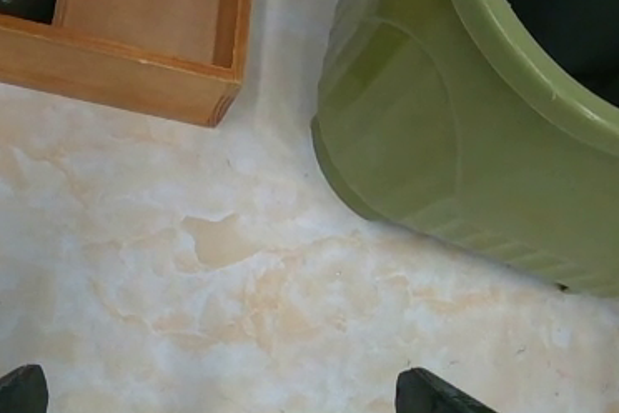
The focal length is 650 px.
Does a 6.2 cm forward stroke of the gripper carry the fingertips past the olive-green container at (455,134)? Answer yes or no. no
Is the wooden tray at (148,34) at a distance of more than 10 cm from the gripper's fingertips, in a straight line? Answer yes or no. yes
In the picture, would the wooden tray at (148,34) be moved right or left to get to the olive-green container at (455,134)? right
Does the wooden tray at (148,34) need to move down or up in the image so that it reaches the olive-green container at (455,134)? down
